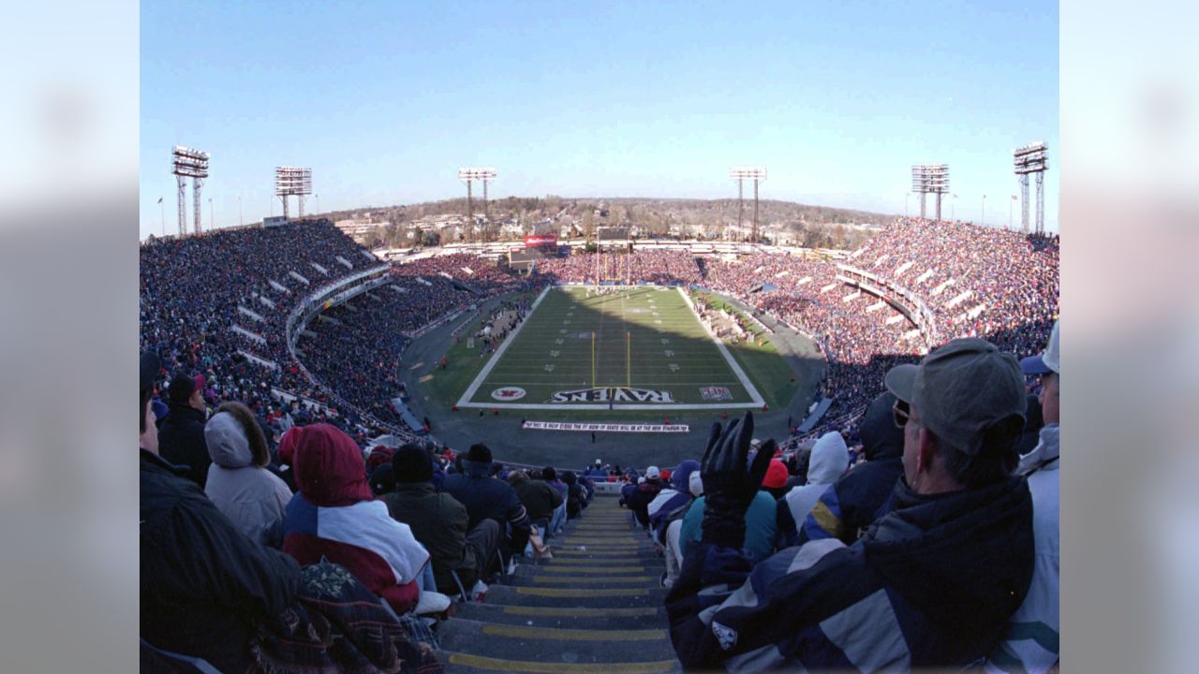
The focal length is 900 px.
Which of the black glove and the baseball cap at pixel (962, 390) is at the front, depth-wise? the baseball cap
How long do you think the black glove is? about 30 centimeters
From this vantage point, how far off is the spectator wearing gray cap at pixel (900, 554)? about 154 centimeters
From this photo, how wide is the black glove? about 13 centimeters
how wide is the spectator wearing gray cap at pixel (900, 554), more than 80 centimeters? no
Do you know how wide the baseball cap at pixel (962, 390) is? about 19 centimeters
